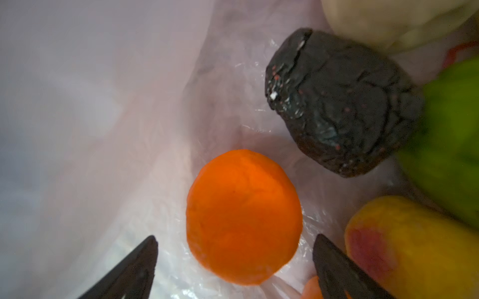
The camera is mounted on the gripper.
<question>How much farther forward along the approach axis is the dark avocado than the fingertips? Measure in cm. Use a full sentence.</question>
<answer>To be level with the dark avocado, the gripper must still advance 0.8cm.</answer>
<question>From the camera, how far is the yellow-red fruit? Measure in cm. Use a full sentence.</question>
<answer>The yellow-red fruit appears at a camera distance of 7.5cm.</answer>
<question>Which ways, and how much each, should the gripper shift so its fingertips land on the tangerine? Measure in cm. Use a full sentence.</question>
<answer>Measured from the fingertips in the gripper frame, the tangerine lies 0.4cm to the right, 1.8cm up and 0.1cm forward.</answer>
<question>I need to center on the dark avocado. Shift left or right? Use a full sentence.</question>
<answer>Relative to my fingers, the dark avocado is on my right.</answer>
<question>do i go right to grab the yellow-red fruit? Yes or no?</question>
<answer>Yes</answer>
